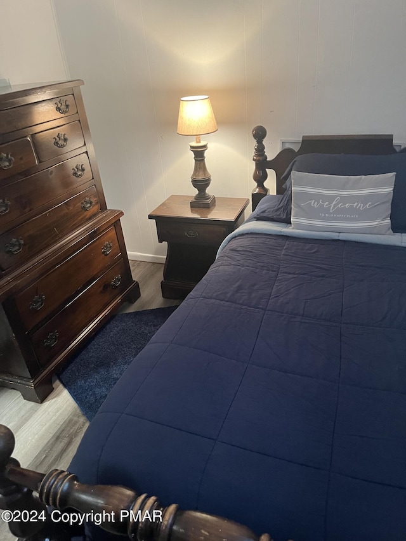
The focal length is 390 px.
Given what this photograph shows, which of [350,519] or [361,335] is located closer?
[350,519]

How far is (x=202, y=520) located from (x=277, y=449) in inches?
13.3

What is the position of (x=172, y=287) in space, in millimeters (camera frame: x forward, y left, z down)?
(2615, 205, 114)

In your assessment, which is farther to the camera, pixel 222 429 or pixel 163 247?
pixel 163 247

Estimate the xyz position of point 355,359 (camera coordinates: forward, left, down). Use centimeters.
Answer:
(112, -43, 25)

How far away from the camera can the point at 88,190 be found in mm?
2230

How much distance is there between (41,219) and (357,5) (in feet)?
6.08

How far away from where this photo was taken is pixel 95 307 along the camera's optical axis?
7.65 ft

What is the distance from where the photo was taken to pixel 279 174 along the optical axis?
2385mm

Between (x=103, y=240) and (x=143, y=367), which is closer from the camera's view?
(x=143, y=367)

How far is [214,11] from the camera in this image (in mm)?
2170

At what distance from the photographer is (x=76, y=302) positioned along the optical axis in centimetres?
217

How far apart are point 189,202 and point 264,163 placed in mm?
544

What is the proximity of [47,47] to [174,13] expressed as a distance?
92 centimetres

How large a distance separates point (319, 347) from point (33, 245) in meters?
1.40

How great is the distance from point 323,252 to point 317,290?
32cm

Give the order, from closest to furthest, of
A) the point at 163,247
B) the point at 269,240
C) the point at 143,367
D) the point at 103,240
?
the point at 143,367
the point at 269,240
the point at 103,240
the point at 163,247

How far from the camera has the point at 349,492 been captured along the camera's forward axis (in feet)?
2.63

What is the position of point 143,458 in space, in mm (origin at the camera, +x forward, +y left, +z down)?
(936, 143, 447)

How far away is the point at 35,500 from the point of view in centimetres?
89

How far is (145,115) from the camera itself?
260cm

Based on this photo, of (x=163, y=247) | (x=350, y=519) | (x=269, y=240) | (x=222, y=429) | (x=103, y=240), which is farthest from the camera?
(x=163, y=247)

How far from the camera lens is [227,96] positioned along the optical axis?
2354mm
